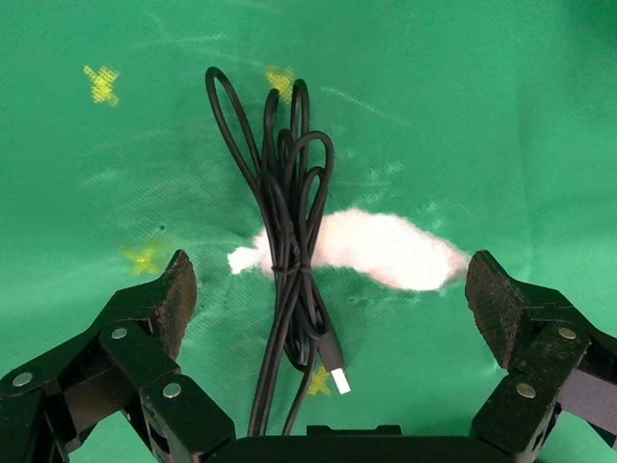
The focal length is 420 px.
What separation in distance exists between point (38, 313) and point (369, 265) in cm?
13.7

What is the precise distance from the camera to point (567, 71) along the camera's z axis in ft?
0.574

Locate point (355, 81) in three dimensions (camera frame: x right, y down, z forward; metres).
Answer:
(0.018, -0.059, 0.168)

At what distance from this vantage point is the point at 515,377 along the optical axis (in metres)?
0.084

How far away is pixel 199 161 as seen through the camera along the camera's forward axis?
0.166 meters

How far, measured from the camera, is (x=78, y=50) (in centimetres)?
15.7

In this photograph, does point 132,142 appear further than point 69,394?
Yes

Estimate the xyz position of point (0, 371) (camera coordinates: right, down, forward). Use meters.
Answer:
(-0.127, 0.058, 0.169)

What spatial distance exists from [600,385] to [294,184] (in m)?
0.113

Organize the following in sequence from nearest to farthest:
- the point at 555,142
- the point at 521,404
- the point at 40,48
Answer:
the point at 521,404 → the point at 40,48 → the point at 555,142

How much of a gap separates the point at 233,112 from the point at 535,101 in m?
0.124

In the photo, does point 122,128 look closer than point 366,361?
Yes

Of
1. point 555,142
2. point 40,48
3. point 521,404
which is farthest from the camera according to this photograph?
point 555,142

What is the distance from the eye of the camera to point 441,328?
0.184m

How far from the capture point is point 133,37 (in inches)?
6.21

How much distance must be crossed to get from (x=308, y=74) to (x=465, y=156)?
0.072m

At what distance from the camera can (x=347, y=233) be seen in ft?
0.574

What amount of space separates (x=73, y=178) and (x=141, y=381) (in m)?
0.110

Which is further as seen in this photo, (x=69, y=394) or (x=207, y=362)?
(x=207, y=362)

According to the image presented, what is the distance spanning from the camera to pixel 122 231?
166 mm

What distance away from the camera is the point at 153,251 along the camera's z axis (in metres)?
0.168

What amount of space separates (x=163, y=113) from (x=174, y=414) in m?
0.122

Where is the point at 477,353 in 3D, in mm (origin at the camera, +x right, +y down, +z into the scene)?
(75, 54, 188)
